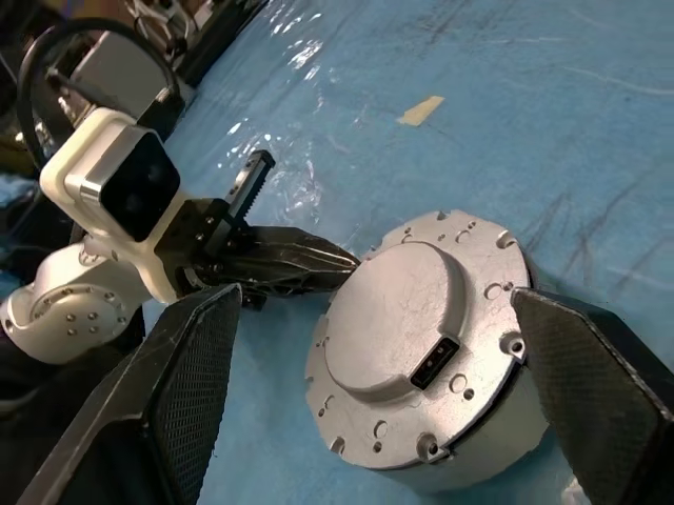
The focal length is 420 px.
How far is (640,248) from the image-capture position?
0.454 ft

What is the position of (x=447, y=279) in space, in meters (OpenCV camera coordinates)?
(0.035, 0.008, 0.127)

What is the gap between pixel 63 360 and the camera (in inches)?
10.67

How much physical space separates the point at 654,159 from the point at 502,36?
0.144 meters

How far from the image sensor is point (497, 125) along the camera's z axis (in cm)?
21.4

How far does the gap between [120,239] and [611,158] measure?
215 millimetres

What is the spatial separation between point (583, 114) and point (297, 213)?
0.619ft

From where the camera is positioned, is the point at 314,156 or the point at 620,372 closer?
the point at 620,372

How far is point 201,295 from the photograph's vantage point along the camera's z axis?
8.8 cm

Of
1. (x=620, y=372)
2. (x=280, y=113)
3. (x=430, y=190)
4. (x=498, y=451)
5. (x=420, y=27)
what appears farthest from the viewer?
(x=280, y=113)

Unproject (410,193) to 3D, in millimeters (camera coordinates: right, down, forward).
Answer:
(44, -34, 233)

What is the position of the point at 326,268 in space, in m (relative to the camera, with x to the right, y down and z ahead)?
(-0.002, 0.006, 0.174)

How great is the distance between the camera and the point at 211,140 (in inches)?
22.87

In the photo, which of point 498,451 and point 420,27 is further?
point 420,27

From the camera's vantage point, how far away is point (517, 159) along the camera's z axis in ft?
0.636

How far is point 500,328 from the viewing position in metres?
0.114

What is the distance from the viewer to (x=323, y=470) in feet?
0.565

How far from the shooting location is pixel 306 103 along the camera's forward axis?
412 mm

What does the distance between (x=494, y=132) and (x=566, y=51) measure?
54 millimetres

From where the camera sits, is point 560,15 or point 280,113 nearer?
point 560,15

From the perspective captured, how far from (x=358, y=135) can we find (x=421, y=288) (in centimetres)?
20.1

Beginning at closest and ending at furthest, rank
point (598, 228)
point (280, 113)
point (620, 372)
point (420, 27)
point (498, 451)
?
point (620, 372), point (498, 451), point (598, 228), point (420, 27), point (280, 113)

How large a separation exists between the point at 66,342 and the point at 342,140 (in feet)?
0.775
